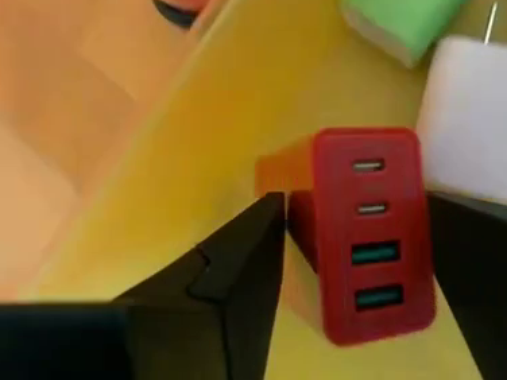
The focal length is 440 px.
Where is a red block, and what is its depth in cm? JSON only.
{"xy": [348, 173], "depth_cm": 9.1}
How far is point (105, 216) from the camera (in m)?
0.109
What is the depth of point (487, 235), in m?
0.075
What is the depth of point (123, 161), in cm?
10.3
